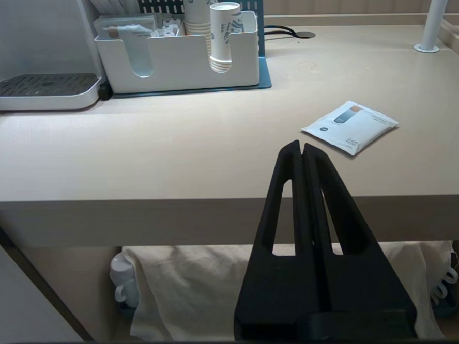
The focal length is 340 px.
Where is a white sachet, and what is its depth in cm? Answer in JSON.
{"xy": [353, 124], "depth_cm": 52.8}
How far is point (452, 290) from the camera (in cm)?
76.6
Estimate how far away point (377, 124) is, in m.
0.525
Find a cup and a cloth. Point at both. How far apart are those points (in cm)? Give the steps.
Cup: at (225, 11), depth ≈ 56.8 cm
Cloth: at (190, 276), depth ≈ 74.0 cm
Gap in the image plane ≈ 51.5 cm
Depth gap = 74.0 - 56.8 = 17.2 cm
Total distance = √(gap in the image plane² + depth gap²) = √(51.5² + 17.2²) = 54.3 cm
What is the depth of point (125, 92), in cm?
62.8
